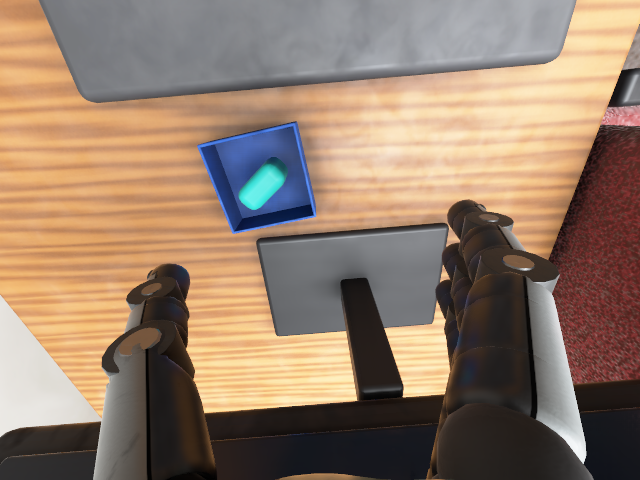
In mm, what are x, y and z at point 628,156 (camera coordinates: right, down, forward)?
(348, -94, 287)

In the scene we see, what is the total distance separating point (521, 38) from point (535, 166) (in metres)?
0.147

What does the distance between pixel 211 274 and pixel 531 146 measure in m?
0.449

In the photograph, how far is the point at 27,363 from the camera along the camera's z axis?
46.43 inches

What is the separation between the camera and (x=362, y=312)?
0.984ft

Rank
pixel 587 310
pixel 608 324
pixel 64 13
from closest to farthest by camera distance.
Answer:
pixel 64 13
pixel 608 324
pixel 587 310

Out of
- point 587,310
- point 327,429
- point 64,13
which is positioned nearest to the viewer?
point 327,429

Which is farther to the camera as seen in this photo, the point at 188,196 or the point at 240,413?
the point at 188,196

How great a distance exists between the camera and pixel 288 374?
1.570 ft

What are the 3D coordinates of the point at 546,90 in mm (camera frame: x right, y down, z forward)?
(248, -164, 278)

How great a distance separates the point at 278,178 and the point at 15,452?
30.8 cm

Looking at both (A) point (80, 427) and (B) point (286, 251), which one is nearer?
(A) point (80, 427)

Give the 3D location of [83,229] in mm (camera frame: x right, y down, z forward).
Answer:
(-311, -14, 334)

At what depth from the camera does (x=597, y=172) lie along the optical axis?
1.044 ft

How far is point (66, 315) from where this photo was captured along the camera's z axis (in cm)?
39.8

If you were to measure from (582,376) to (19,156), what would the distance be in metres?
0.775

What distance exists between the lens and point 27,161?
29.4 centimetres

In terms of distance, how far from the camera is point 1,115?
27.3 cm

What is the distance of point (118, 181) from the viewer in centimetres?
30.8

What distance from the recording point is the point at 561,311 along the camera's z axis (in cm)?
38.3

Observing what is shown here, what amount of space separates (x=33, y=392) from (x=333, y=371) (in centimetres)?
161.6

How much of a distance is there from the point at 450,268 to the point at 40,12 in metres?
0.409

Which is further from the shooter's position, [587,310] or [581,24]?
[587,310]
